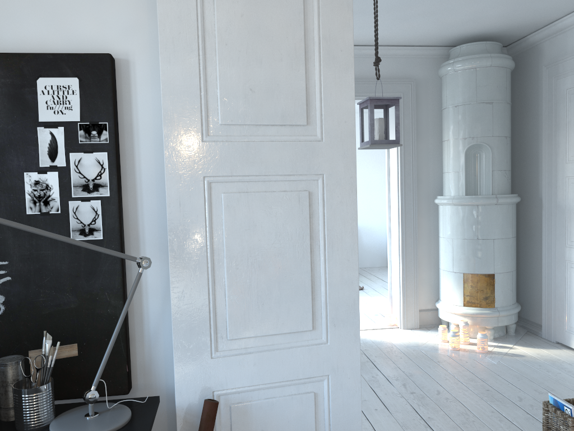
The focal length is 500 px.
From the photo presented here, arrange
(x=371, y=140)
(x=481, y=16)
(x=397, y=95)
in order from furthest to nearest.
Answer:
1. (x=397, y=95)
2. (x=481, y=16)
3. (x=371, y=140)

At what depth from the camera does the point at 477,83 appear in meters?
4.49

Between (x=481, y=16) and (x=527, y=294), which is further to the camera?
(x=527, y=294)

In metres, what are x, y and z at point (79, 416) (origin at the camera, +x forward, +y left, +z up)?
(1.49, 0.62, -0.57)

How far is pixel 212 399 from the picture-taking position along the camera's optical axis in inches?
64.4

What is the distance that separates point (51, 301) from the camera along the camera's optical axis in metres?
1.68

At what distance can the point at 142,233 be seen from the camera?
1760mm

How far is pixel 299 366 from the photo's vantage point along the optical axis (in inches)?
68.9

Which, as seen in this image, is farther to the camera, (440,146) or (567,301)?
(440,146)

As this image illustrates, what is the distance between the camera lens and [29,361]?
1518mm

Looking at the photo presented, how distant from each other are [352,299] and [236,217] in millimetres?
520

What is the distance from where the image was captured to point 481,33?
14.9ft

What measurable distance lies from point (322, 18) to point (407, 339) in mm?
3647

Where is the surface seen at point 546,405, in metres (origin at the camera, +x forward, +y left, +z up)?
(2.65, -1.38, -0.96)

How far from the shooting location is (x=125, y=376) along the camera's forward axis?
1.73 metres

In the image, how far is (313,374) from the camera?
1.77 m

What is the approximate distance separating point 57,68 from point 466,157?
3838 mm

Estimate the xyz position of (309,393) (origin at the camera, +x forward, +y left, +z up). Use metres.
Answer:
(1.77, -0.08, -0.60)

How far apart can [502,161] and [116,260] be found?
389 cm

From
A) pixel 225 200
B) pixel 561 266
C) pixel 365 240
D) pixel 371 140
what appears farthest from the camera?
pixel 365 240

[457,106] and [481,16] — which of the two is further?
[457,106]

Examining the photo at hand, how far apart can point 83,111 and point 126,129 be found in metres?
0.15

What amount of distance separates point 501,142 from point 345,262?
11.1 feet
